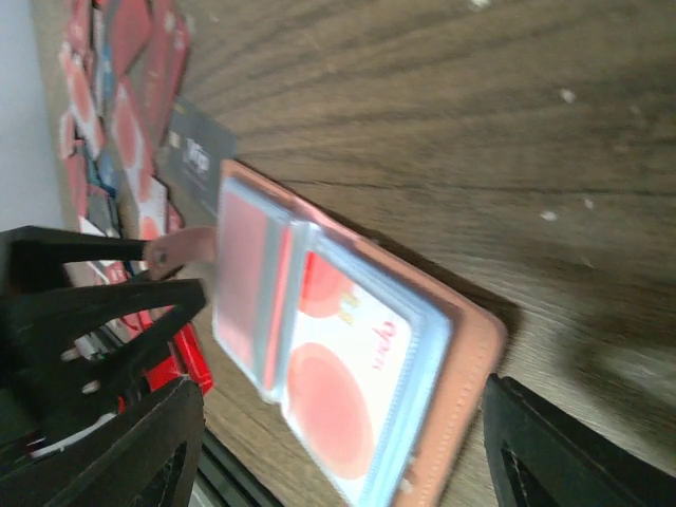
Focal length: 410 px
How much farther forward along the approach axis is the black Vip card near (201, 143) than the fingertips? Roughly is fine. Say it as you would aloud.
sixteen centimetres
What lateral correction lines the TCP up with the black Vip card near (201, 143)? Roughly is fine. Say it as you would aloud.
left eight centimetres
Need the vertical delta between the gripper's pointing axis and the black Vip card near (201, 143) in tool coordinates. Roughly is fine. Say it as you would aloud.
up three centimetres
